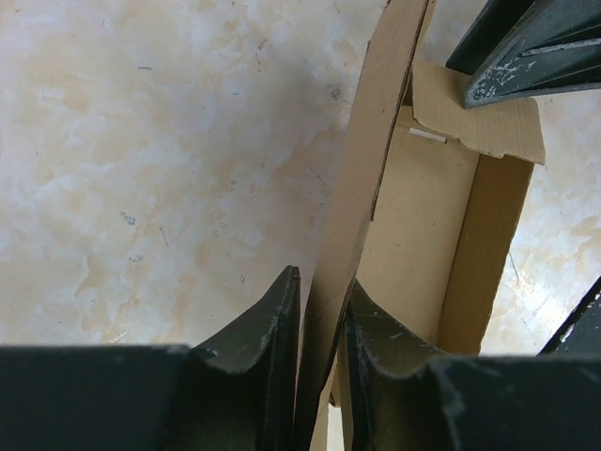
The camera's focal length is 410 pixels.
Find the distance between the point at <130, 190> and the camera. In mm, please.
251 mm
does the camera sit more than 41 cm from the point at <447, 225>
nope
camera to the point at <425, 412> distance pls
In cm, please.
3.5 cm
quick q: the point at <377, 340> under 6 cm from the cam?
nope
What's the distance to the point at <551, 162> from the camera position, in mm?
303 mm
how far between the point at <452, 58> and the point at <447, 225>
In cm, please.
11.5 cm
